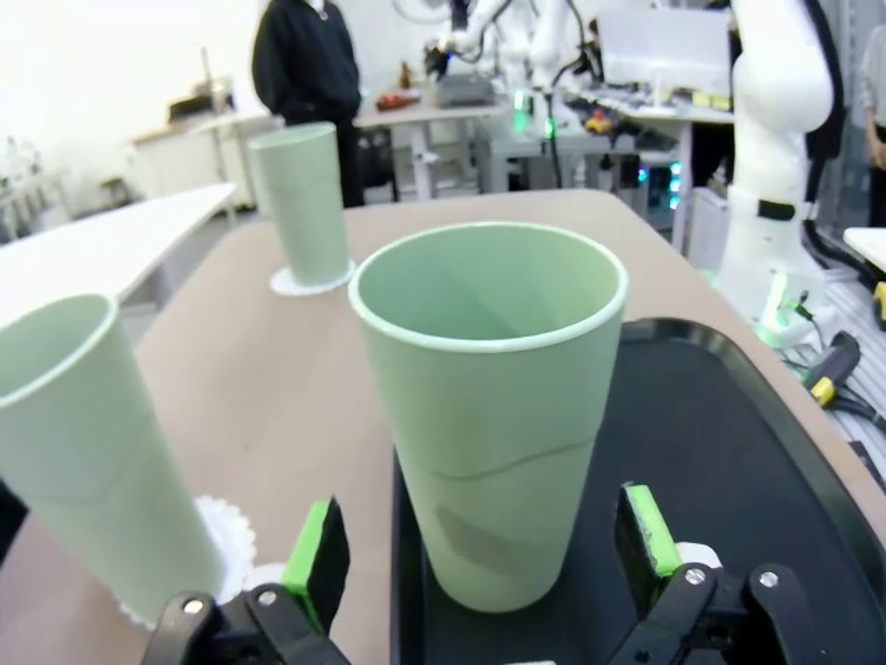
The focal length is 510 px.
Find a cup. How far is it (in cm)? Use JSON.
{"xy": [490, 319], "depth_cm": 20.6}
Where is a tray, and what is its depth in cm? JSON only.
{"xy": [697, 428], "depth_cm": 30.0}
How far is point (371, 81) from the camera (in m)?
4.384
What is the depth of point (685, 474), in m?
0.270
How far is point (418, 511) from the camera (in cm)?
19.0
